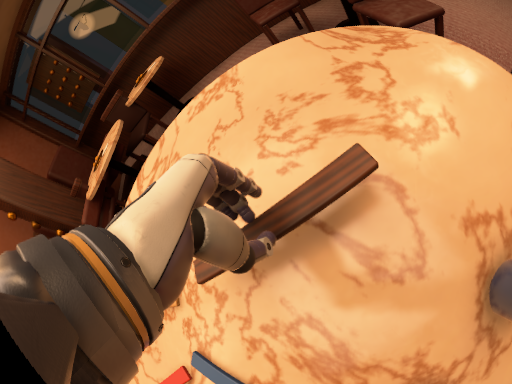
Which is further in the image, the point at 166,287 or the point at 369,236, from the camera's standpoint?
the point at 369,236

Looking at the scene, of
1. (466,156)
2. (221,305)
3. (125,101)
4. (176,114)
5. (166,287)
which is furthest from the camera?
(176,114)

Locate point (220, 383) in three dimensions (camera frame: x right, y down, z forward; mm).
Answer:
(-53, 289, 205)

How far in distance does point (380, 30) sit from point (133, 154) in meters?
2.510

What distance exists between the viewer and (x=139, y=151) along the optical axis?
306.6cm

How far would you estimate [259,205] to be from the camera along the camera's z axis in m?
0.288

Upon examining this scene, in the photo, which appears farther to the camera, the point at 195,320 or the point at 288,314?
the point at 195,320

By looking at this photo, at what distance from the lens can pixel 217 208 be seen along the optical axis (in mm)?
209

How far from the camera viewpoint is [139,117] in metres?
2.073

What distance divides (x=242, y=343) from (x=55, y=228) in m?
2.512

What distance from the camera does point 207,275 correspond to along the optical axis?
219 millimetres

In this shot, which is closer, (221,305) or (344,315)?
(344,315)

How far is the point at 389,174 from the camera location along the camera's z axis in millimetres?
197

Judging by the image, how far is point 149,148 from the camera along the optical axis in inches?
109.38

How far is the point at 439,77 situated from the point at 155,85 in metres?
2.508

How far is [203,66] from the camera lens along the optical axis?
2383 mm

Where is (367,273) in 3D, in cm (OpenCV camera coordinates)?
(11.7, 8.6, 17.9)

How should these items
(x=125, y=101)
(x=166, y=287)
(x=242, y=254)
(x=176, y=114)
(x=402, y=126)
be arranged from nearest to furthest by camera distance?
1. (x=166, y=287)
2. (x=242, y=254)
3. (x=402, y=126)
4. (x=125, y=101)
5. (x=176, y=114)

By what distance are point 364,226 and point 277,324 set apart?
0.513 ft

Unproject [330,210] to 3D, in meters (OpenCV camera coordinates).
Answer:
(0.088, 0.022, 0.227)

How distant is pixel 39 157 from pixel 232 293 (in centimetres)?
381.7

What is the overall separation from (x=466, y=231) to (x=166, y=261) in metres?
0.258

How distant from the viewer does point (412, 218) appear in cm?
16.8
